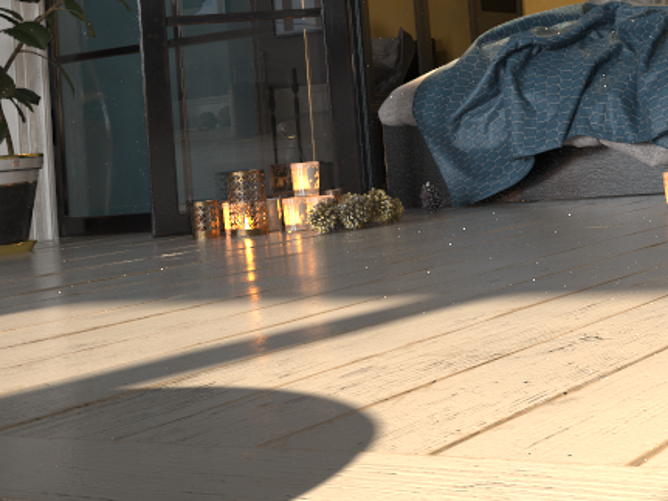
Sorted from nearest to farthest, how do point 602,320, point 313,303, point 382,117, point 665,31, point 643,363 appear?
point 643,363 < point 602,320 < point 313,303 < point 665,31 < point 382,117

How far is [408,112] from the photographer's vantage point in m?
4.71

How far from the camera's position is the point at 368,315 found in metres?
1.90

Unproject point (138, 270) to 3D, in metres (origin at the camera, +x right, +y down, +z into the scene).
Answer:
(-0.42, 0.04, 3.08)

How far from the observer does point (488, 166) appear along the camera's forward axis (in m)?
4.50

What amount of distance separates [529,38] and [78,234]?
70.2 inches

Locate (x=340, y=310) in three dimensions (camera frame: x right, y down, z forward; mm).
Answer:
(10, 83, 1979)

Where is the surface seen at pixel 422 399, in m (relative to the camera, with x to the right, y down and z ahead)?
(0.08, 0.13, 1.24)

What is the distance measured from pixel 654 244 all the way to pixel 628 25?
6.62 ft

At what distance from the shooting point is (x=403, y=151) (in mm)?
4802

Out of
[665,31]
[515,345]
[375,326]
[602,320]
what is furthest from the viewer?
[665,31]

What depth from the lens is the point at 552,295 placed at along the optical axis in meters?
1.90

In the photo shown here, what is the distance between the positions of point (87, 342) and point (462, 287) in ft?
1.86

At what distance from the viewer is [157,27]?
417 cm

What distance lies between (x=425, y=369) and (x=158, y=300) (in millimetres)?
1069

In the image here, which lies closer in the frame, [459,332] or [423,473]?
[423,473]

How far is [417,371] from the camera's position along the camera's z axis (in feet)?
4.56

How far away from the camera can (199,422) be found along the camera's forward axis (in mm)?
1246

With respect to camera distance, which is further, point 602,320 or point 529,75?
point 529,75

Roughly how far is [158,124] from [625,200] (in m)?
1.42

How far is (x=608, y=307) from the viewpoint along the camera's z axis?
1.72 meters

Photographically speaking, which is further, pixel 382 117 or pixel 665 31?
pixel 382 117

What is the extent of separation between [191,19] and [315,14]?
38 centimetres
